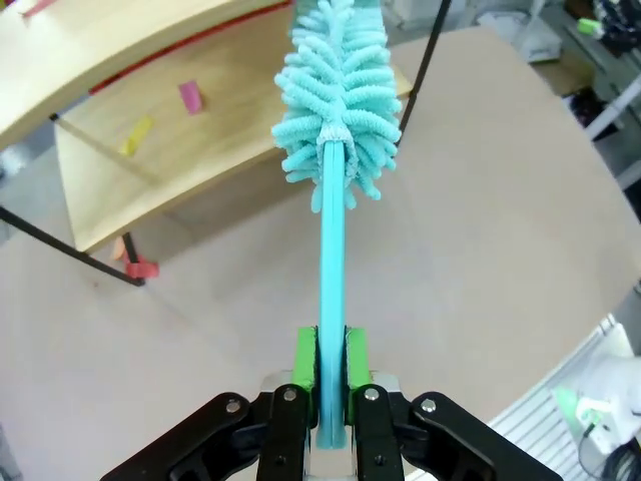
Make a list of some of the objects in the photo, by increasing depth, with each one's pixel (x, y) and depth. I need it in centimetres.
1. yellow sticky note: [140, 130]; 34.4 cm
2. pink sticky note: [189, 91]; 35.8 cm
3. wooden shelf: [234, 68]; 36.9 cm
4. cardboard box: [566, 75]; 167.7 cm

